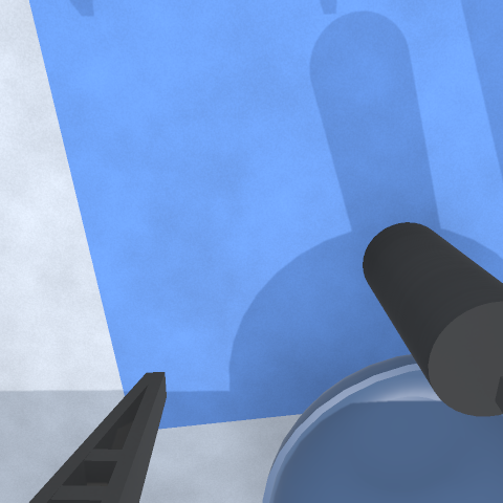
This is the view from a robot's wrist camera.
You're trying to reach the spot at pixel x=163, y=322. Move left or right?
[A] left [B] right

[A]

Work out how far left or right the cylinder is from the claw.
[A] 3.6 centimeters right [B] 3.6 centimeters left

[A]

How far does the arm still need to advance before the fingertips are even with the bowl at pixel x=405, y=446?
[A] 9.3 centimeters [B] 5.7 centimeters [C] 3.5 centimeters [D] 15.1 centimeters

[A]

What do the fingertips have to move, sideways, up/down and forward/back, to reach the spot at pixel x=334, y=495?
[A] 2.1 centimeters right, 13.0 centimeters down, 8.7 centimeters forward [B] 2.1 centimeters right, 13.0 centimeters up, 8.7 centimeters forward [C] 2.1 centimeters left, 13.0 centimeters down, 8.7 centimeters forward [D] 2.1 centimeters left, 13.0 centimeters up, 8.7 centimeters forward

[A]

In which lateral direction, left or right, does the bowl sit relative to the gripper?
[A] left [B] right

[B]

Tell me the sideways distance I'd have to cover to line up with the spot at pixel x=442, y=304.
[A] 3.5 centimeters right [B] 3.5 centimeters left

[A]

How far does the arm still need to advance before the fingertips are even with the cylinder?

1.8 centimeters.

